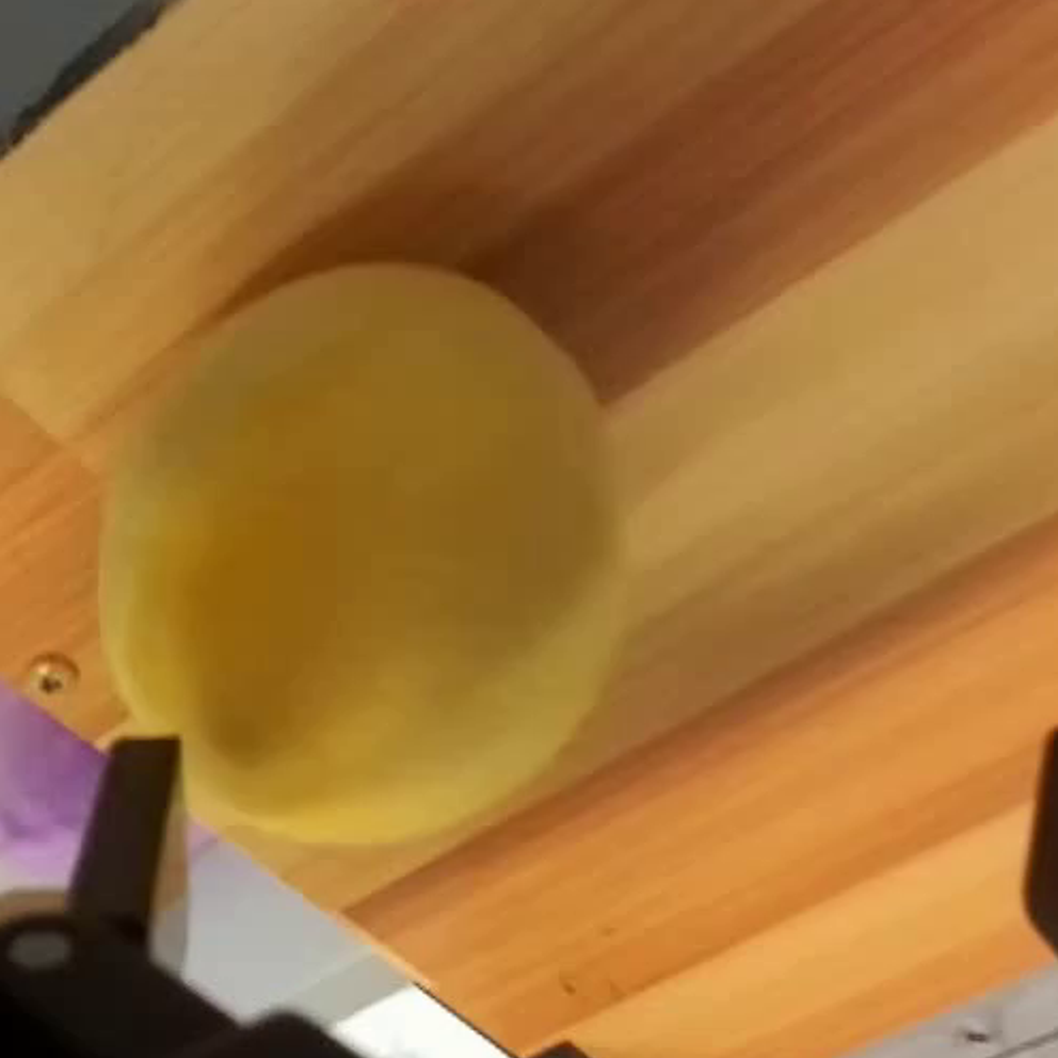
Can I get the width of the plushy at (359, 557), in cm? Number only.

6.0

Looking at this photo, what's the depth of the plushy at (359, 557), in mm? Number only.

165

